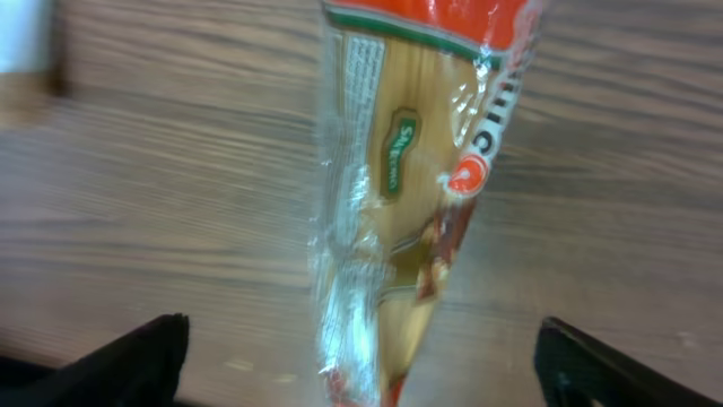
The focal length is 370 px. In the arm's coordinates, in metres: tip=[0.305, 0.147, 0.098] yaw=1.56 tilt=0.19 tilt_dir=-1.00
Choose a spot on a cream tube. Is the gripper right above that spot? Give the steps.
Cream tube: at (31, 102)
Spot straight below the gripper: (385, 205)
Error right in the picture ≈ -0.202 m
Error up in the picture ≈ 0.023 m
Picture right, in the arm's axes = (cos(yaw), sin(yaw)) = (cos(1.56), sin(1.56)) = (0.011, 1.000)
Picture up, in the arm's axes = (-sin(yaw), cos(yaw)) = (-1.000, 0.011)
Move = error right × picture right + error up × picture up = -0.202 × (0.011, 1.000) + 0.023 × (-1.000, 0.011) = (-0.025, -0.202) m
Goal = tip + move = (0.305, 0.147) + (-0.025, -0.202) = (0.280, -0.055) m
Length of the move = √((-0.025)² + (-0.202)²) = 0.204 m
Lined up (within 0.02 m)? 0.204 ≥ 0.02, so no
